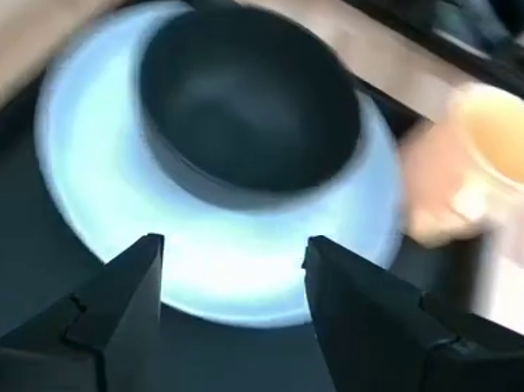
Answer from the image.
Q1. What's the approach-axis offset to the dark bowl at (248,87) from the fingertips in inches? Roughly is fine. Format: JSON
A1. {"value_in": 9}

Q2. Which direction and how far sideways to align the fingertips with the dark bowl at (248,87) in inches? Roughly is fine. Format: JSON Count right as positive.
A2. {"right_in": 1}

